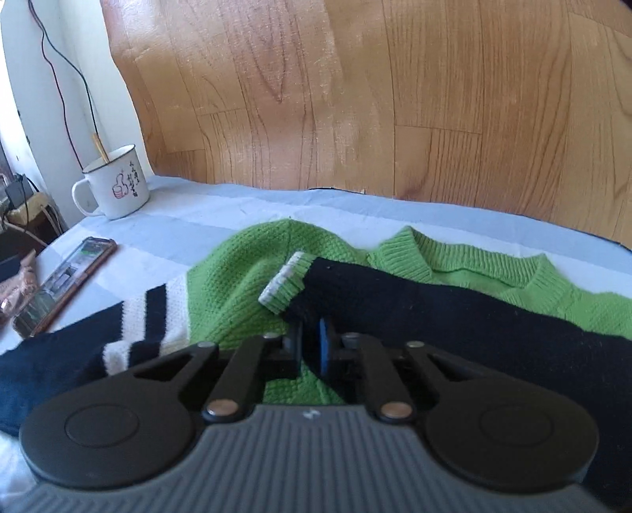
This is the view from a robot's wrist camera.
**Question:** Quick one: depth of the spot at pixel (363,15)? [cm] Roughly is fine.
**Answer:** 20 centimeters

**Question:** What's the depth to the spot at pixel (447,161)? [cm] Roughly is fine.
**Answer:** 25 centimeters

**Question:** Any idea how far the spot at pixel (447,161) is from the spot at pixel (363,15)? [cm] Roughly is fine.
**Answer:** 16 centimeters

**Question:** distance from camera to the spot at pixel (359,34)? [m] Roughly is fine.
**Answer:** 0.21 meters

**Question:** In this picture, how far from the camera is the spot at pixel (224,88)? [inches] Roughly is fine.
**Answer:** 12 inches

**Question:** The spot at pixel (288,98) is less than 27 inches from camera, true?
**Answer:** Yes

